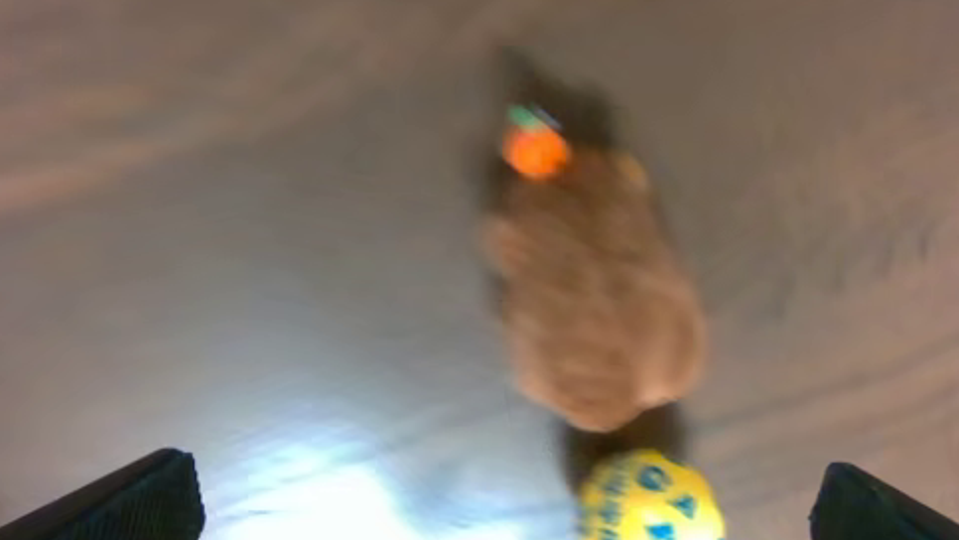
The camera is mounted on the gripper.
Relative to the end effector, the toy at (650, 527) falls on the right.
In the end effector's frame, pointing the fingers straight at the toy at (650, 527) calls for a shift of 65 mm right and 142 mm down.
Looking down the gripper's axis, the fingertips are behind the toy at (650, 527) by 134 mm.
